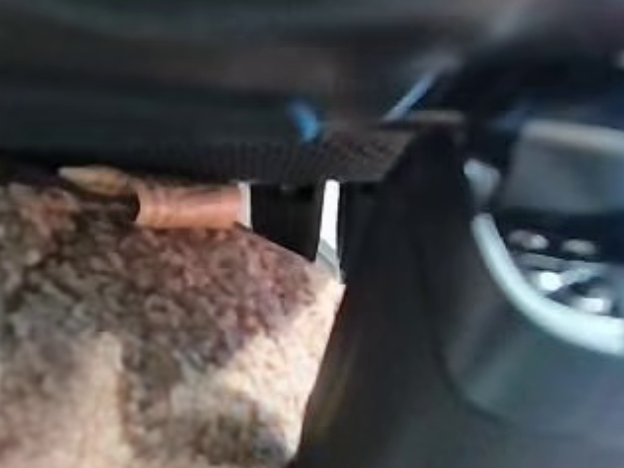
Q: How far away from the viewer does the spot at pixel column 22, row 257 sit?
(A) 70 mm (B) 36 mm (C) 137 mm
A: (A)
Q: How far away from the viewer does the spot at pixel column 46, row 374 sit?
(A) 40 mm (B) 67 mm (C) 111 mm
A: (B)
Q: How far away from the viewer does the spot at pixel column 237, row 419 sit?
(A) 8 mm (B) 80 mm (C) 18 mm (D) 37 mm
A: (B)
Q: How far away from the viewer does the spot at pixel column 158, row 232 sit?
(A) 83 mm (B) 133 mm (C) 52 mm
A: (A)
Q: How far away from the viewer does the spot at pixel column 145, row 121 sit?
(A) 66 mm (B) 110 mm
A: (A)
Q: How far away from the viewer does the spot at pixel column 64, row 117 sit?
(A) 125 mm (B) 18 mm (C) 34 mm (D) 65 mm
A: (D)
